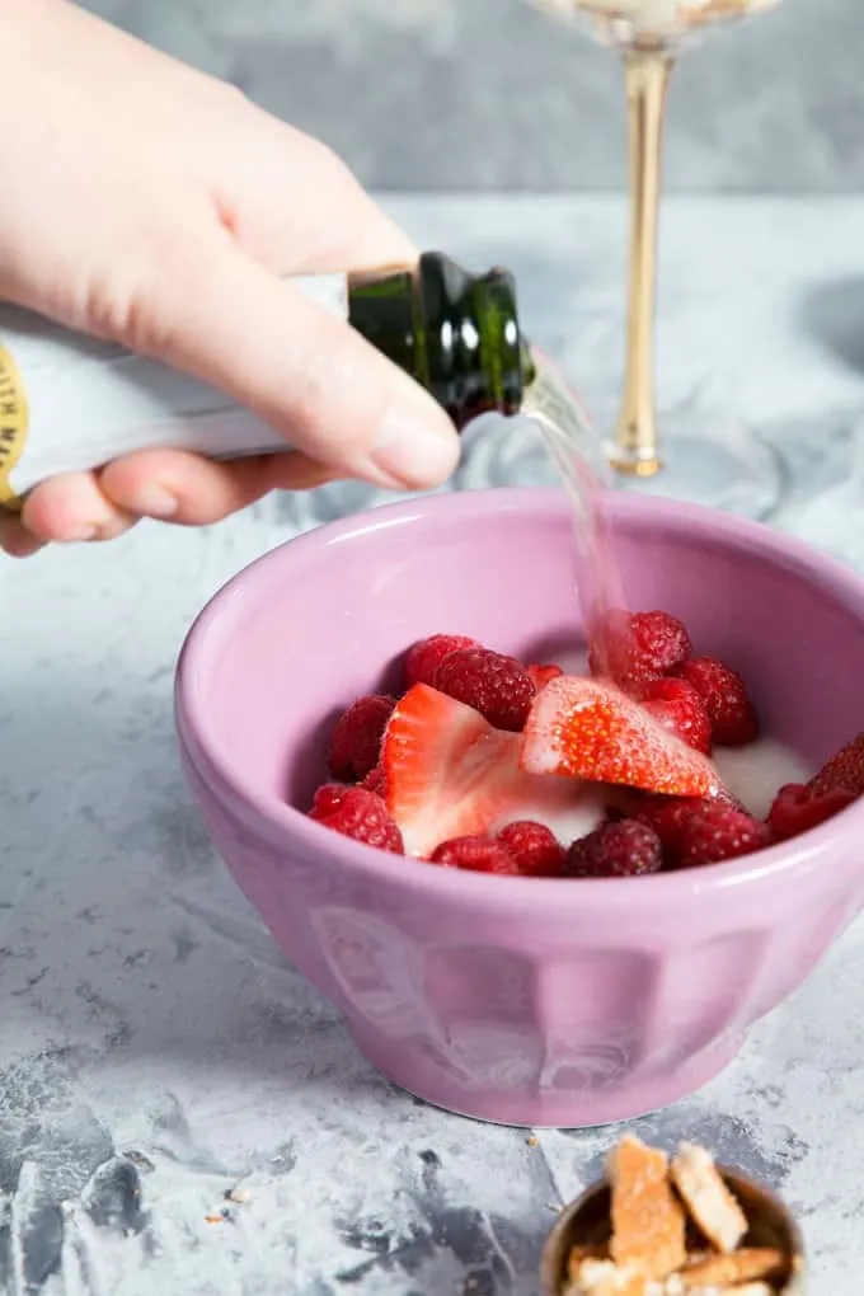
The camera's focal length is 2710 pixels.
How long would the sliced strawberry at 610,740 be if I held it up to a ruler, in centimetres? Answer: 3.4
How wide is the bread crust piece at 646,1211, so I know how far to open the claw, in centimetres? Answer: 1.0
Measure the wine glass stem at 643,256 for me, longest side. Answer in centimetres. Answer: 10.3
